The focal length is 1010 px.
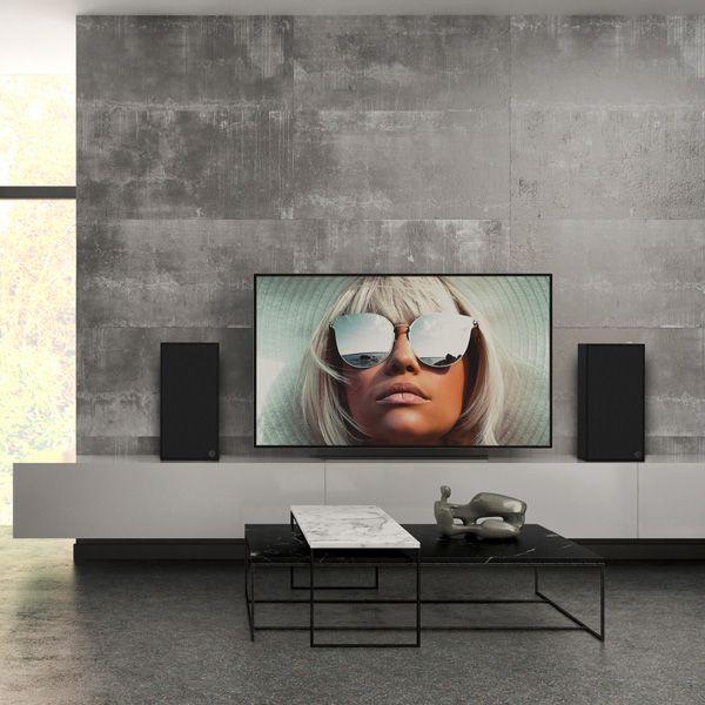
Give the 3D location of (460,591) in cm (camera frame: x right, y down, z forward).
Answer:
(52, 115, 486)

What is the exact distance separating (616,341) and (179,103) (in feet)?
9.56

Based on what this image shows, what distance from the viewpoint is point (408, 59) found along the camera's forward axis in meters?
5.92

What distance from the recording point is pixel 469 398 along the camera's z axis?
564 centimetres

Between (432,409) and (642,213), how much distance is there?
1715 millimetres

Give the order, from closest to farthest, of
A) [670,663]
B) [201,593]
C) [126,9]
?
[670,663], [201,593], [126,9]

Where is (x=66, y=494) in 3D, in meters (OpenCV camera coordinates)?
(-1.54, 0.76, 5.41)

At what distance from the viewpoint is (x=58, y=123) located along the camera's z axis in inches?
267

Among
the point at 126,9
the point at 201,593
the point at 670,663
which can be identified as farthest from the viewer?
the point at 126,9

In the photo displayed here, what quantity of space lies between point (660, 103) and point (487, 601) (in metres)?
3.17

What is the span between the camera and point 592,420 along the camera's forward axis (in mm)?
5598

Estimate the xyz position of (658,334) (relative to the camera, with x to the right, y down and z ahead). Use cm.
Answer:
(180, -11, 591)

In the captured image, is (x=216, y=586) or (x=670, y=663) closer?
(x=670, y=663)

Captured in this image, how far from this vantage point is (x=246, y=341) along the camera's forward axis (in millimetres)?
5871

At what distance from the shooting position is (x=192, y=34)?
5.90 meters

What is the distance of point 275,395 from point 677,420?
2349 millimetres

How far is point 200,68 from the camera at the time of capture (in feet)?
19.4

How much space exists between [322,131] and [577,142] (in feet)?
4.93

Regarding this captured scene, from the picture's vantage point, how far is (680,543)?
19.1 ft

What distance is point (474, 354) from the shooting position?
5.64 meters

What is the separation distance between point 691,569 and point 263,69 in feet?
12.3

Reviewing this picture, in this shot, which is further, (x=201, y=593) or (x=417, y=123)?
(x=417, y=123)
